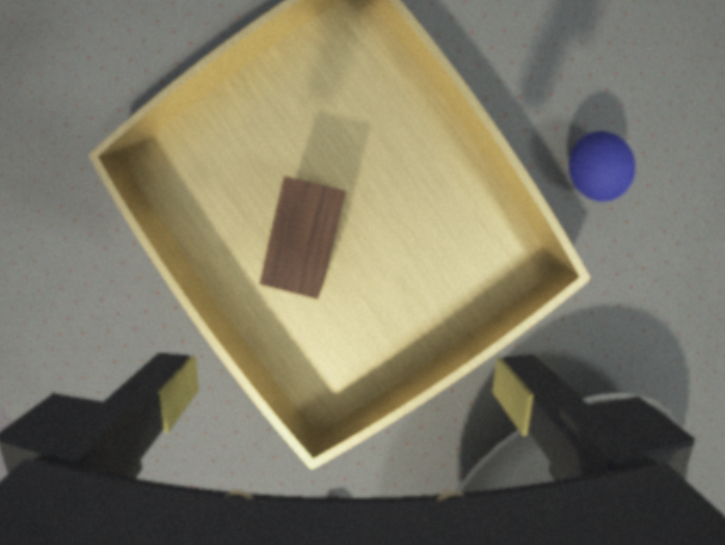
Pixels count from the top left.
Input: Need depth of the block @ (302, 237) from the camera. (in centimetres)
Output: 21.1
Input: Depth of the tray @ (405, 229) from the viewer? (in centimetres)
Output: 24.9
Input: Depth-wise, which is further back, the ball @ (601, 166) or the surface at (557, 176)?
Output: surface at (557, 176)
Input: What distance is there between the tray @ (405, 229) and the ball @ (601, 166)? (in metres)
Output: 0.111
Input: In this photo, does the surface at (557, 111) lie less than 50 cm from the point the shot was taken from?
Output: yes
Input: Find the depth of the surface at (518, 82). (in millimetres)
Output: 240
